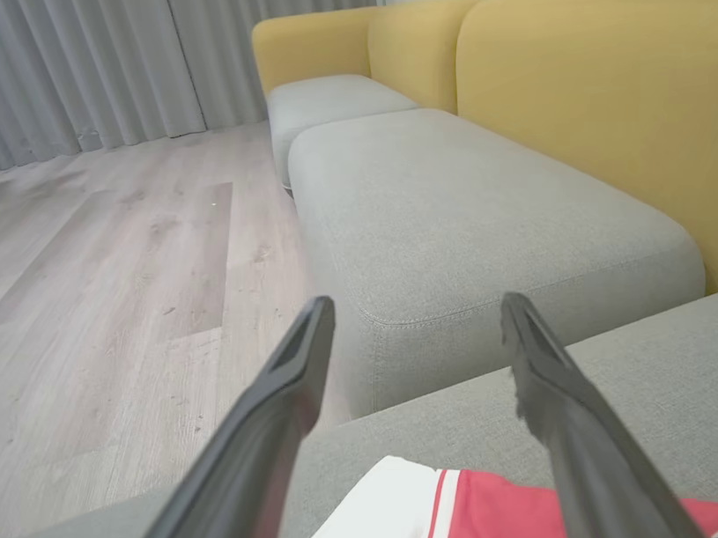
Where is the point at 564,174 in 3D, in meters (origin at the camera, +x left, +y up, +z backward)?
(-0.406, 0.188, -0.810)

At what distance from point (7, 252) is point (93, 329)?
958 mm

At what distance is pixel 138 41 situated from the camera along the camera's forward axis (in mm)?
3141

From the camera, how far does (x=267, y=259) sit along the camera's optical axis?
1.478 m

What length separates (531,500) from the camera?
0.834 feet

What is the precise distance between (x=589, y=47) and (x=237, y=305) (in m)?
1.077

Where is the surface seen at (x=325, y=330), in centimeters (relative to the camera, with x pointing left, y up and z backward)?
(0.7, -1.4, -9.9)

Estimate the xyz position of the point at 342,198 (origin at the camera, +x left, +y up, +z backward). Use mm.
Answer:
(32, 141, -871)

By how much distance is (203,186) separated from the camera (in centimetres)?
227.3

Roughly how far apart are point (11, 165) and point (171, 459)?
3483 millimetres

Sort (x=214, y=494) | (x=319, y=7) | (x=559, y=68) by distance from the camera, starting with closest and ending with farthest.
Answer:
(x=214, y=494)
(x=559, y=68)
(x=319, y=7)

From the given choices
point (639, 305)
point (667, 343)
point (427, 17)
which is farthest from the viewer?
point (427, 17)

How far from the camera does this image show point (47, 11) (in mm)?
2980

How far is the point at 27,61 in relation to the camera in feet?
10.080

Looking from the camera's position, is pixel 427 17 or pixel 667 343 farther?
pixel 427 17

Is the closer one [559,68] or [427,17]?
[559,68]

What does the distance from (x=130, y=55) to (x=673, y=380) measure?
12.313 feet

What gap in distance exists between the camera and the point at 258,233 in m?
1.664

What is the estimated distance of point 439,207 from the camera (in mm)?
731

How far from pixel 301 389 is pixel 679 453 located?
12.75 inches

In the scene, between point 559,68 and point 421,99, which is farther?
point 421,99

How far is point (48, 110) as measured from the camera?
127.64 inches

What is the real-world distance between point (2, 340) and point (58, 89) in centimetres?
261.4
